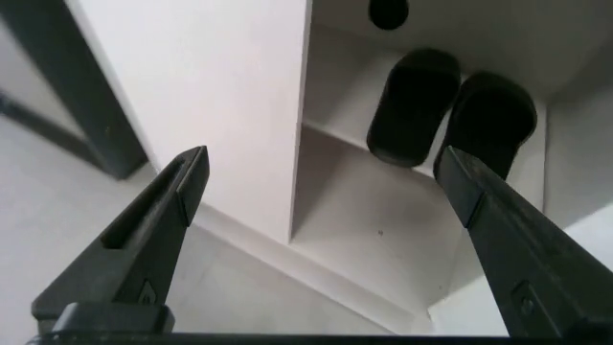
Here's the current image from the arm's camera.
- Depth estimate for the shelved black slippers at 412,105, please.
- 16.0 inches
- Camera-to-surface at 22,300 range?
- 22.0 inches
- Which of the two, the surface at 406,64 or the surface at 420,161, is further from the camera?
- the surface at 406,64
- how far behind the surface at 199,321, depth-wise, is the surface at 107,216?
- 4.3 inches
